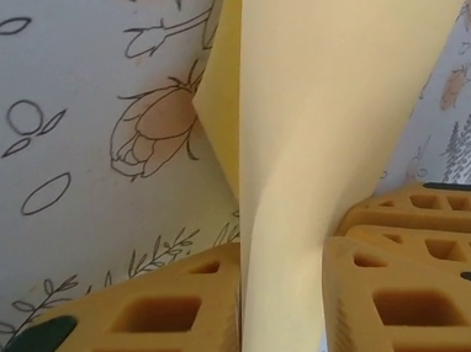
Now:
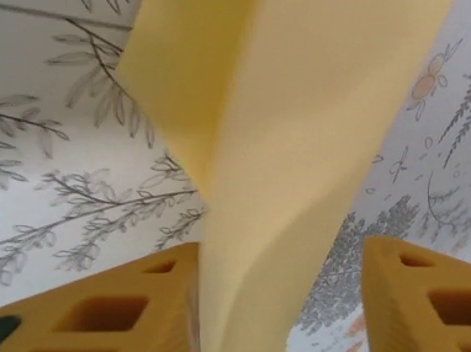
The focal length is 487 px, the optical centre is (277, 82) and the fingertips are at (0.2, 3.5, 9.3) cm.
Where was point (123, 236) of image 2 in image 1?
out of view
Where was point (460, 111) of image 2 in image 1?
[445, 178]
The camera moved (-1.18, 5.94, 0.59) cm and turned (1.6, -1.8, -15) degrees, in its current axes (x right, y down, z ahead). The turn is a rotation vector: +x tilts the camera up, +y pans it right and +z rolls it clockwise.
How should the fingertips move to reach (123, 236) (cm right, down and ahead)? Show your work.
Same point in image 1: out of view, so can't triangulate
Estimated depth ≈ 12.6 cm
Right of the camera = (x - centre x) * depth / focal length = (123 - 277) * 12.6 / 487 = -4.0 cm
Down from the camera = (y - centre y) * depth / focal length = (236 - 82) * 12.6 / 487 = 4.0 cm
From the fingertips = (right, down, depth) - fingertips = (-4.0, 4.0, 12.6) - (0.2, 3.5, 9.3) = (-4.2, 0.5, 3.3) cm
Between the fingers? no
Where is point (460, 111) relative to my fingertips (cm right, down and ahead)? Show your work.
Same point in image 1: (445, 178)
Lens distortion: small
Without the rotation = (445, 178) rotated by (-1.6, 1.8, 15) degrees = (430, 236)
Shift in y = 236 - 111 = 125 px
Pixels from centre = 236 - 82 = 154 px
Depth = (focal length * move down - pixels from centre * move ahead) / shift = (487 * 5.94 - 154 * 0.59) / 125 = (2892.78 - 90.86) / 125 = 2801.92 / 125 = 22.4 cm
Right of the camera = (x - centre x) * depth / focal length = (460 - 277) * 22.4 / 487 = 8.4 cm
Down from the camera = (y - centre y) * depth / focal length = (111 - 82) * 22.4 / 487 = 1.3 cm
From the fingertips = (right, down, depth) - fingertips = (8.4, 1.3, 22.4) - (0.2, 3.5, 9.3) = (8.2, -2.2, 13.1) cm
Between the fingers? no
